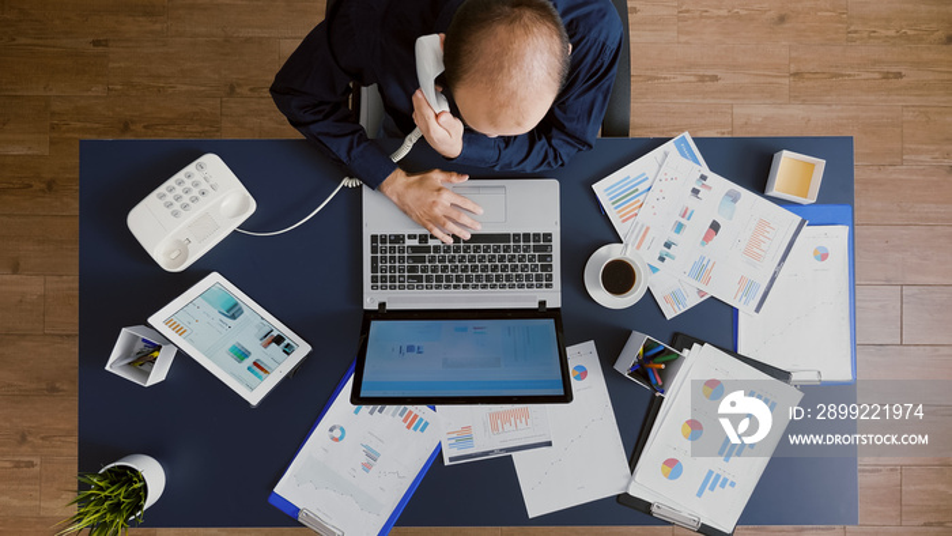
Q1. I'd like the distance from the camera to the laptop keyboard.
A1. Around 131 centimetres

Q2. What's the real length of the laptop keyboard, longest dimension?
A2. Around 33 centimetres

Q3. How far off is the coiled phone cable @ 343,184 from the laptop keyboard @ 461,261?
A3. Around 27 centimetres

